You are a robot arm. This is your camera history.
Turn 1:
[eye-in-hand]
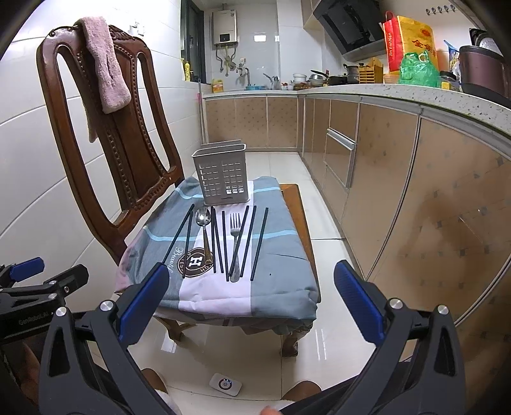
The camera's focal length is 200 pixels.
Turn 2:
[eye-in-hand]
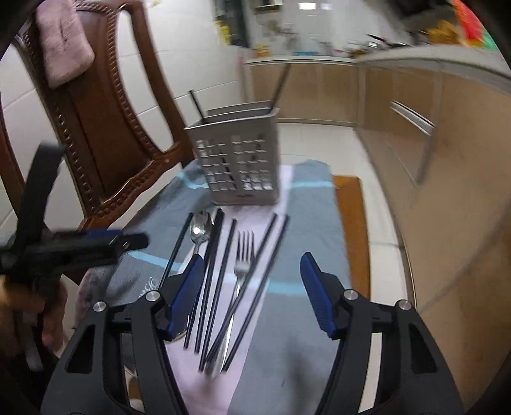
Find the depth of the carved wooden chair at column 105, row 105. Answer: ~24.4 cm
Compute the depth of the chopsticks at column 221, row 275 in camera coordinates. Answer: ~24.7 cm
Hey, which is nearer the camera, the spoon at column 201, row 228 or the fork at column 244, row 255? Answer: the fork
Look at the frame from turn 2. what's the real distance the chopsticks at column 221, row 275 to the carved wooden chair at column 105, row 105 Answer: ~35.2 cm
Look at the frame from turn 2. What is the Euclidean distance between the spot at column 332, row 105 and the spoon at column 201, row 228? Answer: ~208.8 cm
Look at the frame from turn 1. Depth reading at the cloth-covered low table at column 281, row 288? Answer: ~30.5 cm
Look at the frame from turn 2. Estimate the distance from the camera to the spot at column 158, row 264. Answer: ~27.6 cm
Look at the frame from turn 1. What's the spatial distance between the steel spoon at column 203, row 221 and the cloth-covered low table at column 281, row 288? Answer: ~27.4 cm
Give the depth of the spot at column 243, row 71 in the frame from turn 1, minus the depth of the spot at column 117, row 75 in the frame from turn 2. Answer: 205.1 cm
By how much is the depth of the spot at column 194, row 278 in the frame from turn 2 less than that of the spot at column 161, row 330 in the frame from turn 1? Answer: 50.0 cm
